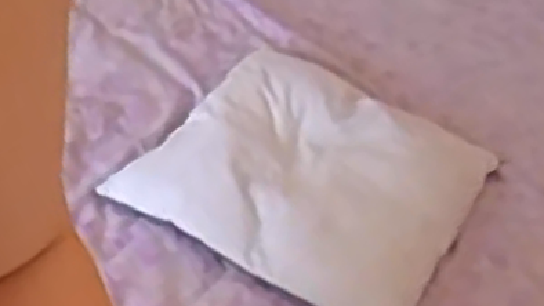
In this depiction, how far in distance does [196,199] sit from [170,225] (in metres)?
0.043

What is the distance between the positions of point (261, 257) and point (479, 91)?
573mm

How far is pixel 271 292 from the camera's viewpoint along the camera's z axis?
1101 mm

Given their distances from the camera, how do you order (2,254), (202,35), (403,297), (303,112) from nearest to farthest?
(2,254), (403,297), (303,112), (202,35)

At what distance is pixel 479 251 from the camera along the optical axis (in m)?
1.218

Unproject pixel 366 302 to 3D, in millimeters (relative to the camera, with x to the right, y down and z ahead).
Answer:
(102, 161, 1087)

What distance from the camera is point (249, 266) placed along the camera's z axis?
1.115 metres

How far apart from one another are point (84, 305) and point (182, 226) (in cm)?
74.4

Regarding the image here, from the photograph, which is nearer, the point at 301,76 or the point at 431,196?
the point at 431,196

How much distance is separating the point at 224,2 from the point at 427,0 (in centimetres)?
36.6

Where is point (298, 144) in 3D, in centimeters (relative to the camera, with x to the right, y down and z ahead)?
(3.3, -1.1, 123.6)

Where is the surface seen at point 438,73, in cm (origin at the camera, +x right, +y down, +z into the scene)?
(26.1, -12.4, 157.4)

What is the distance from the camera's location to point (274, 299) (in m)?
1.098

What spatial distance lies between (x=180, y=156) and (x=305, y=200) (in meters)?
0.158

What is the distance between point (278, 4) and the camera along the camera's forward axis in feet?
5.428

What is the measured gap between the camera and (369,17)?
66.41 inches

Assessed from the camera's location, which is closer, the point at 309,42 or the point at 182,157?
the point at 182,157

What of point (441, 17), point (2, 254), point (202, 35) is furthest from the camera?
point (441, 17)

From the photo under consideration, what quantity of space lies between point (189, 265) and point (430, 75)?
24.45 inches

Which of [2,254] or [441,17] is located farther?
[441,17]

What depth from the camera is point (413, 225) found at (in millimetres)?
1145

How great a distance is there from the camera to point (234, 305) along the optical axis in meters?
1.098

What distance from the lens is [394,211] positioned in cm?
114.7
